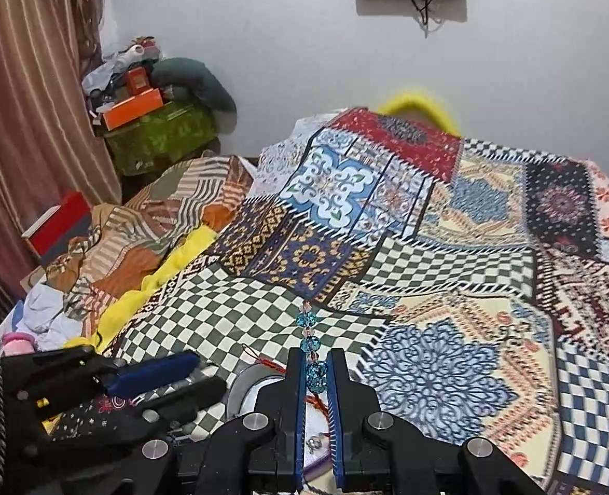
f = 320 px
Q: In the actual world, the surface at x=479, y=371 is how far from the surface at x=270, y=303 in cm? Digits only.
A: 21.7
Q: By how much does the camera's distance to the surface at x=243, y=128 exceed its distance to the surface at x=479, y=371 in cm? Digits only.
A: 140.3
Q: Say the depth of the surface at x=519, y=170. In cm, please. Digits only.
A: 52.2
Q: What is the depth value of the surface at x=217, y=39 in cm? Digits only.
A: 130.7
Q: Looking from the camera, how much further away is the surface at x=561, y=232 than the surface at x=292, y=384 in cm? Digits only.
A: 30.8
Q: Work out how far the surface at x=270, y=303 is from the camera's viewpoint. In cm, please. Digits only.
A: 33.5
